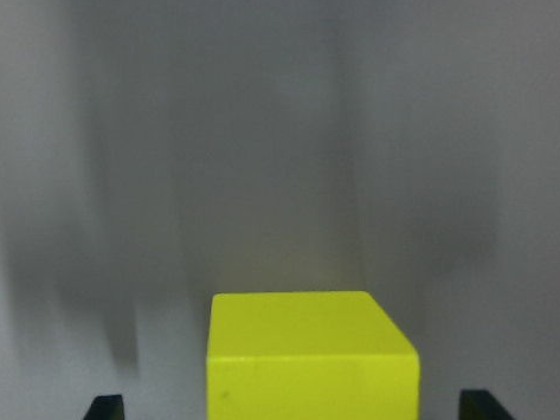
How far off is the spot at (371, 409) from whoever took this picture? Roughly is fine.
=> 13 centimetres
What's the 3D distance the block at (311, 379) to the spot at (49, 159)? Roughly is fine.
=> 10 centimetres
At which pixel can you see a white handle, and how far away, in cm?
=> No white handle visible
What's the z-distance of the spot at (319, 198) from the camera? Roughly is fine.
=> 17 centimetres
